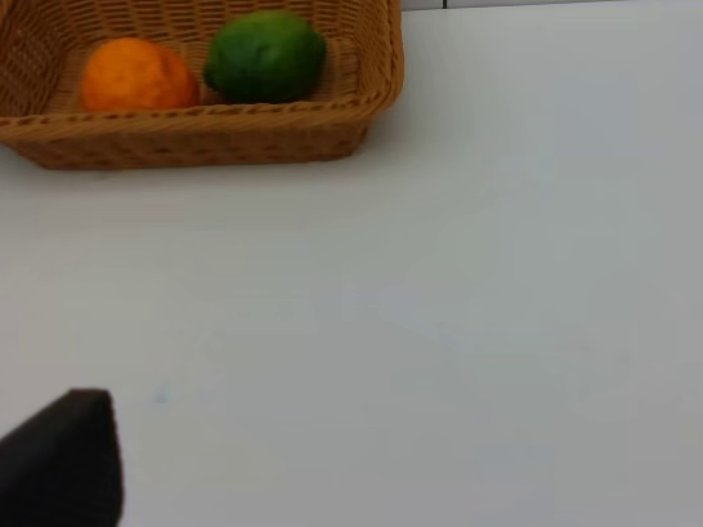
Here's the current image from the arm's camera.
* **the tan basket at 198,143 left or right of hand:** left
* **tool tip to the tan basket at 198,143 along axis:** 405 millimetres
